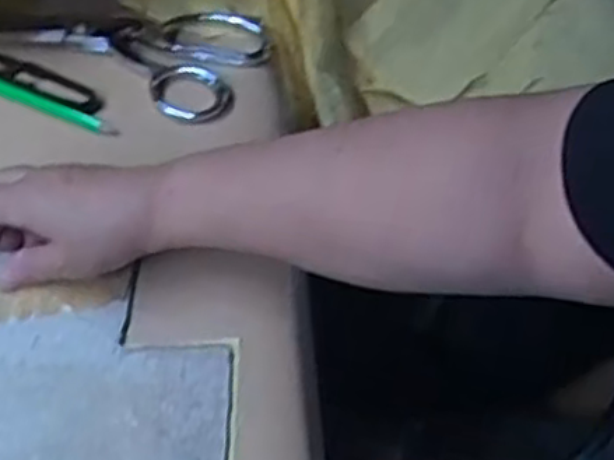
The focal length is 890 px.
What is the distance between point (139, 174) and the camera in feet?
1.449

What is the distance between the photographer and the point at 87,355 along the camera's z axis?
0.444m

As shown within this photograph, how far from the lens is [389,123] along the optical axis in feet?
1.328

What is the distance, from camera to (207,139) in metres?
0.535

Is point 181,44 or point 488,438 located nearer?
point 181,44

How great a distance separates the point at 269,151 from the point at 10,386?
174 millimetres

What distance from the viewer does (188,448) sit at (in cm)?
41.7

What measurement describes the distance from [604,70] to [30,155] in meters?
0.394

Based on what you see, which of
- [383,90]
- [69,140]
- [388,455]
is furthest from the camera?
[388,455]

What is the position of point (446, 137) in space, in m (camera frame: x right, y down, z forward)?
(0.060, -0.040, 0.386)

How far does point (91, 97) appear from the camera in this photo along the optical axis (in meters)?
0.546

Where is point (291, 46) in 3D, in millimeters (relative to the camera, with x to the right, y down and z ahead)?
(-10, -119, 572)

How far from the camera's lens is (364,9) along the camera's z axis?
0.598 meters

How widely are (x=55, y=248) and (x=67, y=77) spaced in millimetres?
160

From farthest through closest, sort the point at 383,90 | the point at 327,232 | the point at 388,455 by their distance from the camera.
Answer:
the point at 388,455, the point at 383,90, the point at 327,232

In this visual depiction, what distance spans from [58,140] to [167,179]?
132mm

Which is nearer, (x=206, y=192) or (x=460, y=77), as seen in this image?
(x=206, y=192)

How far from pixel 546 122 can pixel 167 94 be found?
0.261 meters

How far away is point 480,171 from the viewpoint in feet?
1.212

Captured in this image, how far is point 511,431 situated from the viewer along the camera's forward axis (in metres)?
0.689

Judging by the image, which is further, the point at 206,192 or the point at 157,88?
the point at 157,88

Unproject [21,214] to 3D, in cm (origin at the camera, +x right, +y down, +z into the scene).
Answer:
(-14.5, -0.8, 44.5)

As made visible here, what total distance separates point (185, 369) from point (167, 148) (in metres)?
0.151
